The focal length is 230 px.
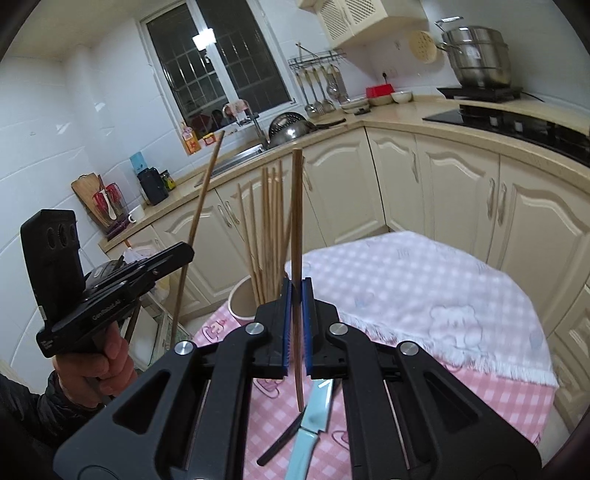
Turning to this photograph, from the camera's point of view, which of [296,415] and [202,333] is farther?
[202,333]

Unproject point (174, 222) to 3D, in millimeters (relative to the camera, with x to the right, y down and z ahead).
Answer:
(-654, -29, 1099)

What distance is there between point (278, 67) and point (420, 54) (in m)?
1.026

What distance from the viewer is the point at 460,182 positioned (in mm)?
637

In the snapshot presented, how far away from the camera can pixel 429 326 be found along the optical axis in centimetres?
23.5

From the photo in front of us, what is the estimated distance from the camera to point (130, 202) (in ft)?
4.256

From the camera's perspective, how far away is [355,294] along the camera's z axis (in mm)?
334

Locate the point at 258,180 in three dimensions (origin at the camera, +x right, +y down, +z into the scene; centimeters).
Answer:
(-19.4, -23.4, 112.0)

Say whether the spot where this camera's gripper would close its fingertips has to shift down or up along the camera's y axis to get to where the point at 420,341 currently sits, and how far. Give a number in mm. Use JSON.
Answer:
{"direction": "down", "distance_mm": 102}

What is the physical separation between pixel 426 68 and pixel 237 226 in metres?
1.502

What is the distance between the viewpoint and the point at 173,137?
1.382m

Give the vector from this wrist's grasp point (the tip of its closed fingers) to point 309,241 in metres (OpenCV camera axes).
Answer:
(0.073, 0.045, 1.224)

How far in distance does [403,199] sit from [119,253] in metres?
1.675

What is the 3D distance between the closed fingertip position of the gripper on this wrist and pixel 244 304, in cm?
17.9

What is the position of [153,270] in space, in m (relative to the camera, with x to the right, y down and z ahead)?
(-0.113, 0.034, 0.152)

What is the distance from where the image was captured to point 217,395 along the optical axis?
0.046 meters

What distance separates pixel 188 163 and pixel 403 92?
63.51 inches

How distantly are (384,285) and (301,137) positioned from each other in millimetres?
1029

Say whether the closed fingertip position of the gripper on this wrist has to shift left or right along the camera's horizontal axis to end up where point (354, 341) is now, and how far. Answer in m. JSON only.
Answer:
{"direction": "right", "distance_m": 0.019}

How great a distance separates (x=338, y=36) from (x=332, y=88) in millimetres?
430

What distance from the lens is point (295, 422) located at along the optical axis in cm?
19.1

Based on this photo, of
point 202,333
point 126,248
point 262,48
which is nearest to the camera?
point 202,333

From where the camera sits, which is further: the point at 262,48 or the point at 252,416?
the point at 262,48

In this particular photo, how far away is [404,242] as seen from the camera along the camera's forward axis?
0.375 m

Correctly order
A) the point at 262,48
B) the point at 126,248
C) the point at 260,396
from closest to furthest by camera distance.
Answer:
the point at 260,396 → the point at 126,248 → the point at 262,48

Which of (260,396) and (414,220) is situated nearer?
(260,396)

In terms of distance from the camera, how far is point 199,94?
138.5cm
